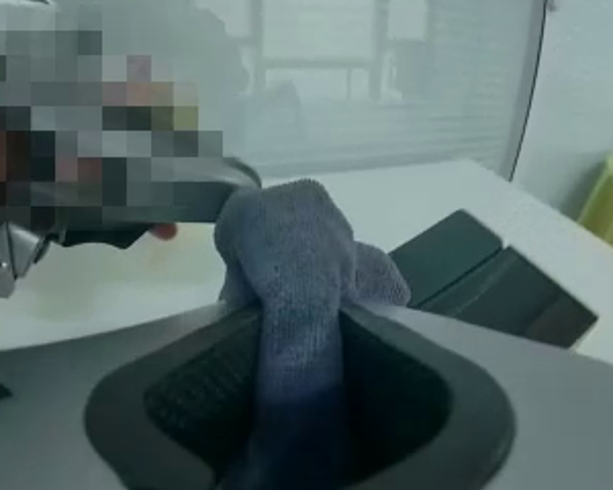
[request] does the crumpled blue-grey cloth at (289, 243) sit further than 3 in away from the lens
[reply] Yep
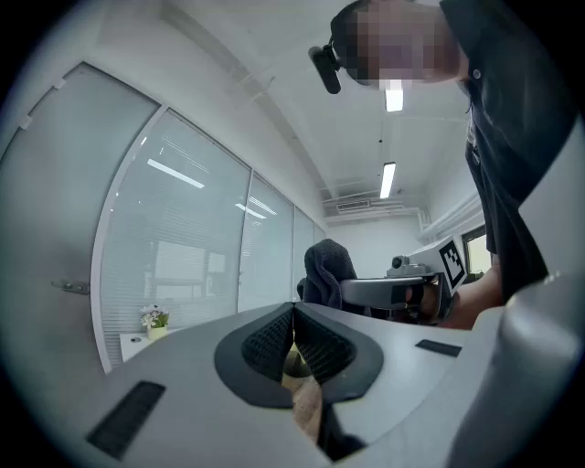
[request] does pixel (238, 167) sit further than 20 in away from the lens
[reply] Yep
